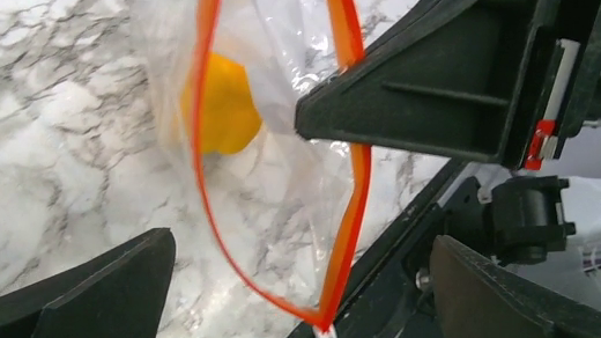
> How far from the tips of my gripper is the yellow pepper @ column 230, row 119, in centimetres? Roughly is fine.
22cm
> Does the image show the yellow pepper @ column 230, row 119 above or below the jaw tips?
above
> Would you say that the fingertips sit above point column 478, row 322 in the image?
yes
